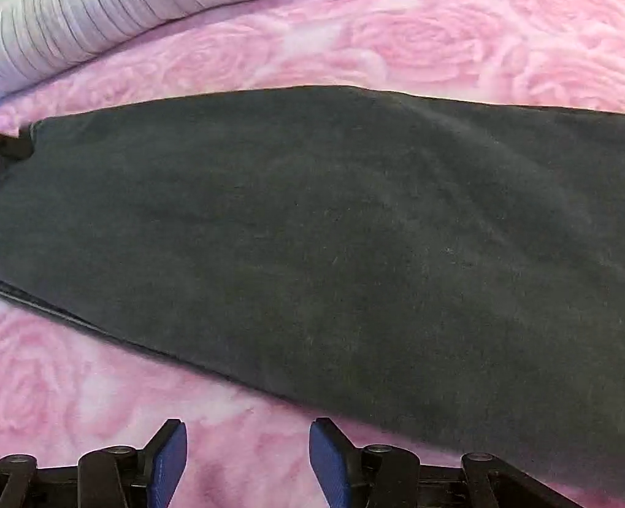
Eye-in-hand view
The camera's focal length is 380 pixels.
From this vantage point, how far off is pixel (375,487)? approx. 7.7 centimeters
Camera distance of pixel (314,389)? approx. 14.5 centimeters
Which has the lower depth value, pixel (121,490) or pixel (459,431)? pixel (121,490)
Pixel (257,359) — depth? approx. 15.1 centimeters
So how far away from us is pixel (27,467) in this picture? approx. 6.4 centimeters
